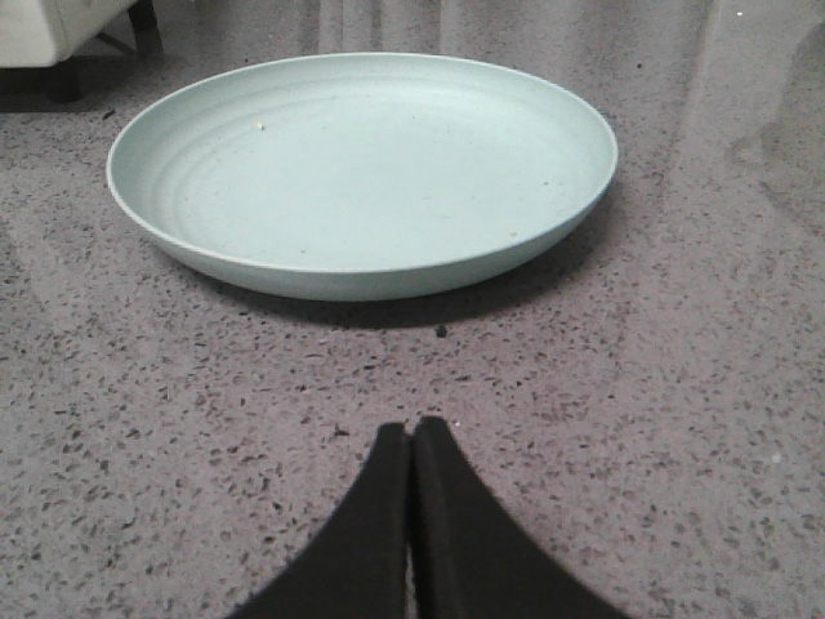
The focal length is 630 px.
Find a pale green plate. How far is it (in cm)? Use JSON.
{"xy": [360, 167], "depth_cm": 28.6}
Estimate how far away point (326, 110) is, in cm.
33.1
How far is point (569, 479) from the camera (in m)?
0.159
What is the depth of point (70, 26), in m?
0.331
